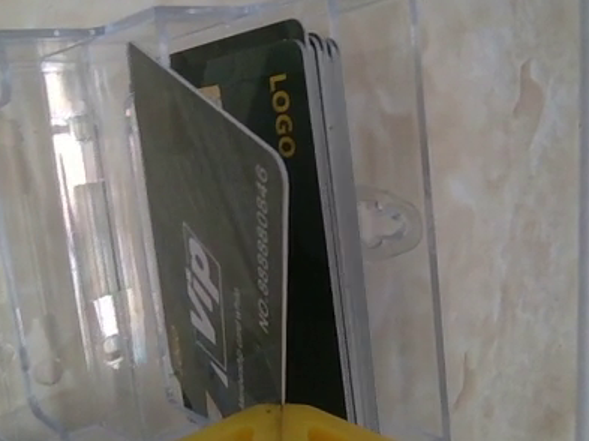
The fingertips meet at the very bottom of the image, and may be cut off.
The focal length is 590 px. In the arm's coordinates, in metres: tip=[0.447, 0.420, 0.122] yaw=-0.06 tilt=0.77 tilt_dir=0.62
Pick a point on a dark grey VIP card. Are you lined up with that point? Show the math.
Dark grey VIP card: at (212, 282)
Going straight down, the gripper lands at: (68, 331)
Gap right in the picture ≈ 0.003 m
Gap up in the picture ≈ 0.022 m
Picture right, in the arm's axes = (cos(yaw), sin(yaw)) = (cos(-0.06), sin(-0.06)) = (0.998, -0.060)
Picture up, in the arm's axes = (-sin(yaw), cos(yaw)) = (0.060, 0.998)
Move = gap right × picture right + gap up × picture up = 0.003 × (0.998, -0.060) + 0.022 × (0.060, 0.998) = (0.004, 0.022) m
Goal = tip + move = (0.447, 0.420) + (0.004, 0.022) = (0.451, 0.442) m
Length of the move = √(0.004² + 0.022²) = 0.022 m
Lined up (within 0.02 m)? 0.022 ≥ 0.02, so no
